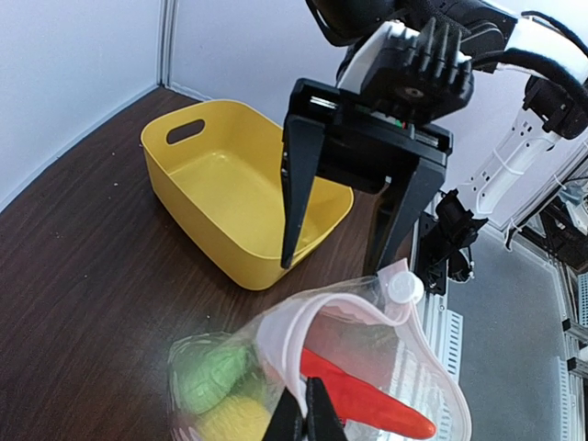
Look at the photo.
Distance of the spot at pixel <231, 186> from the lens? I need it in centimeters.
~53.8 cm
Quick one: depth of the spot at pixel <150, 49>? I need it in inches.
~23.8 in
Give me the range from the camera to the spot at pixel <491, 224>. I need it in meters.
~0.704 m
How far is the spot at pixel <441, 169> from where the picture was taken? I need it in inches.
~6.2 in
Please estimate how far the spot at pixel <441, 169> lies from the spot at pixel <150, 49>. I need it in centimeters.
~75.1 cm
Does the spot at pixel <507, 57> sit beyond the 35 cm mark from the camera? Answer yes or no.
no
